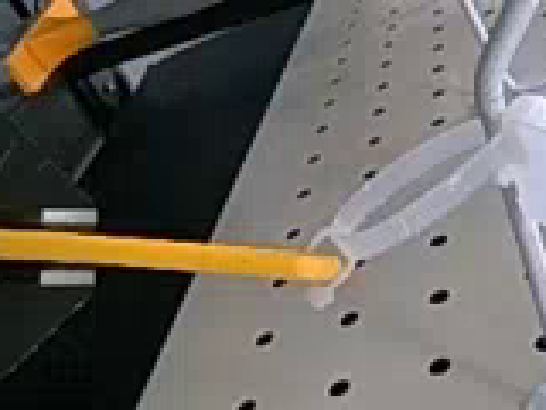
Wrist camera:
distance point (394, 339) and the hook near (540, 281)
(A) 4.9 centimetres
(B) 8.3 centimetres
B
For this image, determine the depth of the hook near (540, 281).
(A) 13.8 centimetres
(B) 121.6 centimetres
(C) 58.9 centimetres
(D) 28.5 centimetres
A
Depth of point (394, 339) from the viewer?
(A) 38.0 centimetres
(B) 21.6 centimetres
B
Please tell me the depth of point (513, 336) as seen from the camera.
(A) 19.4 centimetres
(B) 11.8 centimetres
A
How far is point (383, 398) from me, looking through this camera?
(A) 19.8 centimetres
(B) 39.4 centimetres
A
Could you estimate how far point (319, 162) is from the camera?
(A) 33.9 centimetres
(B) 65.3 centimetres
A
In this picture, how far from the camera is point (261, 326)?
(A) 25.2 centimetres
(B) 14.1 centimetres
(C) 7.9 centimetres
A
